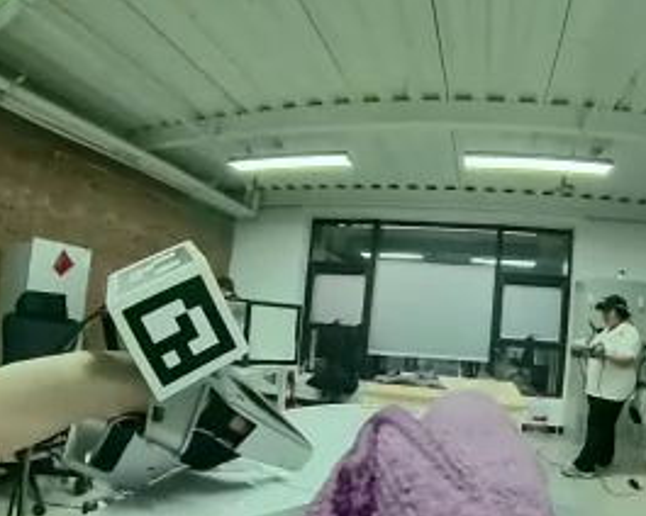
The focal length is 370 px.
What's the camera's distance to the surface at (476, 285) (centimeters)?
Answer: Estimated at 436.8 cm.
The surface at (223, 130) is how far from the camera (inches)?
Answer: I'd estimate 135.4 in.
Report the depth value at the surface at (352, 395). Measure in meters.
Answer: It's 4.174 m away.
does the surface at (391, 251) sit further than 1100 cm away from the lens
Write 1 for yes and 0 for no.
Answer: 0
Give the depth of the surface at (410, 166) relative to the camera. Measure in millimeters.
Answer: About 4022 mm from the camera.
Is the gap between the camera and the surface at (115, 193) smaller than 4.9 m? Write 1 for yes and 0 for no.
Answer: 1
